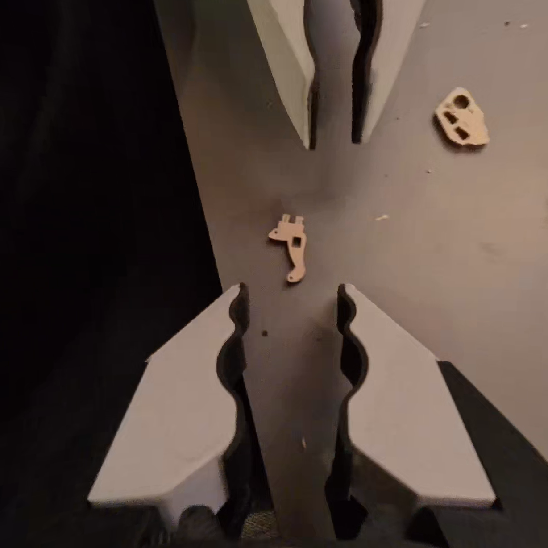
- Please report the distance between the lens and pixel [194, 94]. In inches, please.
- 8.0 in
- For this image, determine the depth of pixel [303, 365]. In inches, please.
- 5.9 in
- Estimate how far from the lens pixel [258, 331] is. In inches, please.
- 6.2 in
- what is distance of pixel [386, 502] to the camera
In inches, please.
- 2.4 in
